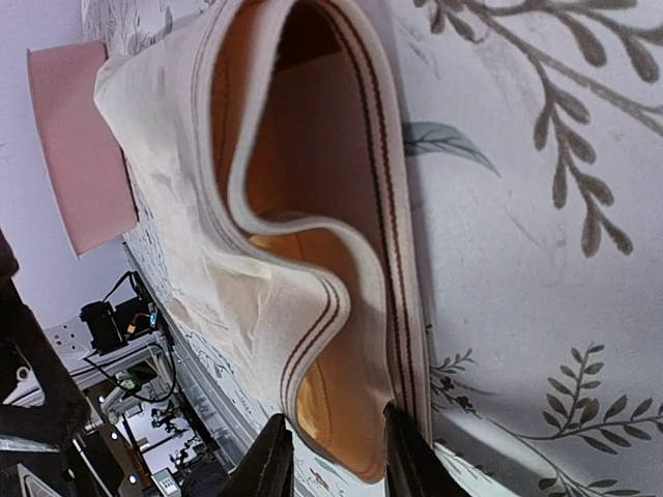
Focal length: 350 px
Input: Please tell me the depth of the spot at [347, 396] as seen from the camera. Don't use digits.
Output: Ten centimetres.
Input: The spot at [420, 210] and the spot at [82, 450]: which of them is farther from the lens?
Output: The spot at [82, 450].
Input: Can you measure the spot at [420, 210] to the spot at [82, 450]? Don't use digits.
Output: One hundred eighteen centimetres.
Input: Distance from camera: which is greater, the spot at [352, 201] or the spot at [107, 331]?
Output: The spot at [107, 331].
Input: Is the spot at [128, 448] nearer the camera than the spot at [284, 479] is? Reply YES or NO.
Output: NO.
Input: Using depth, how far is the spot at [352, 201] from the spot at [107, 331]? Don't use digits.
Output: Fifty-nine centimetres.
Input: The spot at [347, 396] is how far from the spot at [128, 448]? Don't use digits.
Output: Four hundred forty-two centimetres.
